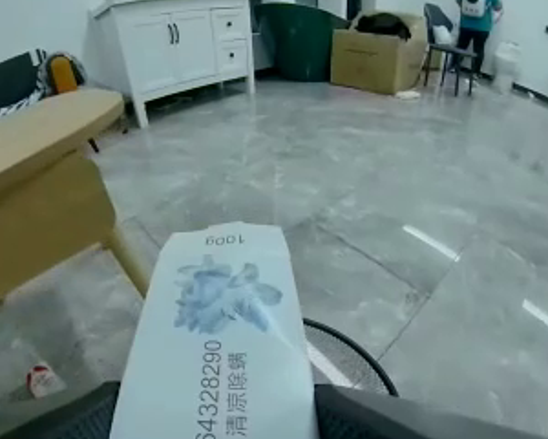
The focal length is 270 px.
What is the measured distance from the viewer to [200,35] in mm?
1617

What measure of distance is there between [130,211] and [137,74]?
3.503 feet

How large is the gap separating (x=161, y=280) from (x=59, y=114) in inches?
14.59

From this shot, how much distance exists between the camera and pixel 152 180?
1.057 meters

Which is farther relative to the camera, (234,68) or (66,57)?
(234,68)

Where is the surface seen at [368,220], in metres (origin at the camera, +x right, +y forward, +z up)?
(0.288, 0.848, 0.000)

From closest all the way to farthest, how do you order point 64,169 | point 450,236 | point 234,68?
point 64,169 < point 450,236 < point 234,68

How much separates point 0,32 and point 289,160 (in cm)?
192.0

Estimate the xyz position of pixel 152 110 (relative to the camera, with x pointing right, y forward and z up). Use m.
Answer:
(-0.901, 1.944, 0.863)

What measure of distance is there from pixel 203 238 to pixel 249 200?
809 mm

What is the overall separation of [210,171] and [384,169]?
2.288 ft

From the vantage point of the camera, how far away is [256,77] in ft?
8.695

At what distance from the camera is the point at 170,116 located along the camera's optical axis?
69.40 inches

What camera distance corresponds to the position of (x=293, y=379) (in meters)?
0.081

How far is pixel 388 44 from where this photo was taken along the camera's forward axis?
1.917 metres

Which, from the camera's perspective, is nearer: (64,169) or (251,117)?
(64,169)

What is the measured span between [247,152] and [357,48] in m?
1.574

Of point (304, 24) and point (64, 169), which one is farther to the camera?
point (304, 24)

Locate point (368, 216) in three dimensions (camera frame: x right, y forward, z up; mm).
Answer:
(292, 861, 11)

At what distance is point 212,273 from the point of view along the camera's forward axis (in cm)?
10.6

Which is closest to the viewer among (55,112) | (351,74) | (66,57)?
(55,112)

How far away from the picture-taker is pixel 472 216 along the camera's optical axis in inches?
34.69

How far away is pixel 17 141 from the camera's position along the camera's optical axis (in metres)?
0.232
